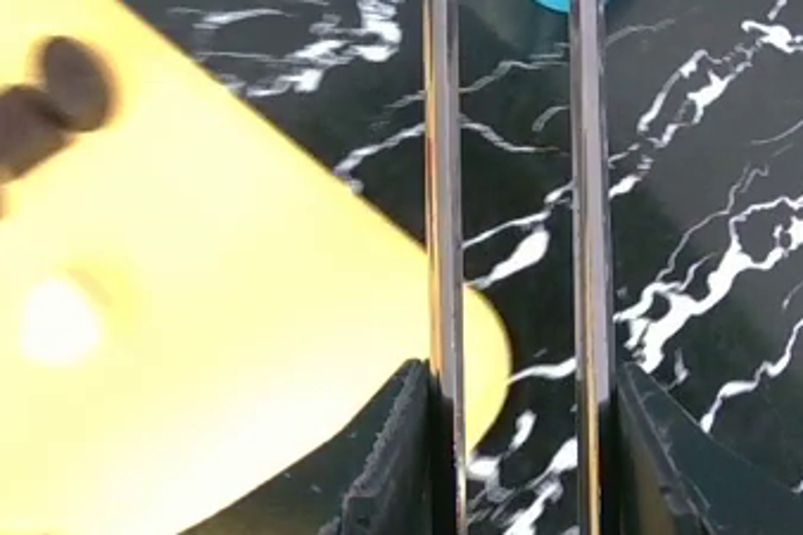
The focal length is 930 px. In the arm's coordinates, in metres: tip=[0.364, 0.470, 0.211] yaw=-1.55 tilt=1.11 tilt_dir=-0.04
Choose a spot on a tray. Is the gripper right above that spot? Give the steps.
Tray: at (255, 298)
Where the gripper would land: (472, 442)
Offset right in the picture ≈ -0.078 m
Offset up in the picture ≈ 0.052 m
Picture right, in the arm's axes = (cos(yaw), sin(yaw)) = (cos(-1.55), sin(-1.55)) = (0.021, -1.000)
Picture up, in the arm's axes = (-sin(yaw), cos(yaw)) = (1.000, 0.021)
Move = offset right * picture right + offset up * picture up = -0.078 * (0.021, -1.000) + 0.052 * (1.000, 0.021) = (0.050, 0.079) m
Target = tip + move = (0.364, 0.470) + (0.050, 0.079) = (0.414, 0.549) m
Length of the move = sqrt(0.050^2 + 0.079^2) = 0.093 m
Lined up (within 0.02 m)? 0.093 >= 0.02, so no
